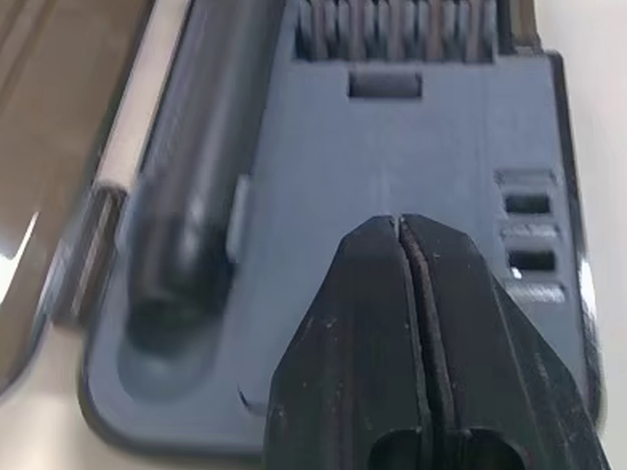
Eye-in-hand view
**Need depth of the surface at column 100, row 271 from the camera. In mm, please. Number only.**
113

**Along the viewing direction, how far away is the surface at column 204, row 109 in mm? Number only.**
115

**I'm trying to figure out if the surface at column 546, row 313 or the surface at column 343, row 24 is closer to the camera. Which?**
surface at column 546, row 313

